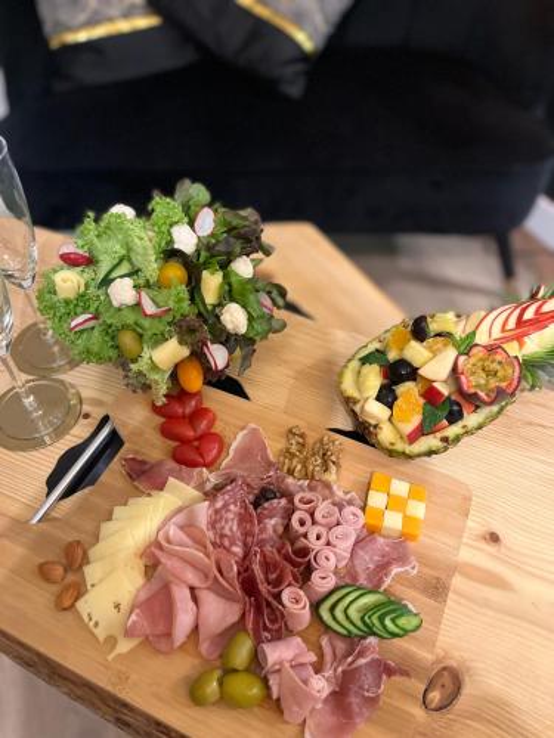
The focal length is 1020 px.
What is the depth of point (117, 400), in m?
0.94
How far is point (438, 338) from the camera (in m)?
0.90
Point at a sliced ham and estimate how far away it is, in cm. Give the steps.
Pixel: (163, 613)
Edge pixels: (158, 650), (163, 568)
Size in pixels = sqrt((163 - 158)^2 + (650 - 568)^2) = 82 px
Actual size ≈ 6.3 cm
Distance from the camera = focal length * actual size / size in pixels = 1020 * 6.3 / 82 = 78.4 cm
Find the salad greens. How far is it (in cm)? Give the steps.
Pixel: (146, 278)
Edge pixels: (40, 310), (271, 251)
Size in pixels = sqrt((271 - 40)^2 + (310 - 251)^2) = 238 px
Actual size ≈ 20.9 cm
Distance from the camera = focal length * actual size / size in pixels = 1020 * 20.9 / 238 = 89.6 cm
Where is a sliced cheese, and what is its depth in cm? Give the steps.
Pixel: (111, 608)
Edge pixels: (108, 659), (117, 568)
Size in pixels = sqrt((117 - 108)^2 + (659 - 568)^2) = 91 px
Actual size ≈ 7.1 cm
Distance from the camera = focal length * actual size / size in pixels = 1020 * 7.1 / 91 = 79.6 cm
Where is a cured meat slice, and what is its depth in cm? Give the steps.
Pixel: (219, 607)
Edge pixels: (210, 659), (228, 552)
Size in pixels = sqrt((228 - 210)^2 + (659 - 552)^2) = 109 px
Actual size ≈ 8.3 cm
Distance from the camera = focal length * actual size / size in pixels = 1020 * 8.3 / 109 = 77.7 cm
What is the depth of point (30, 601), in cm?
81.5
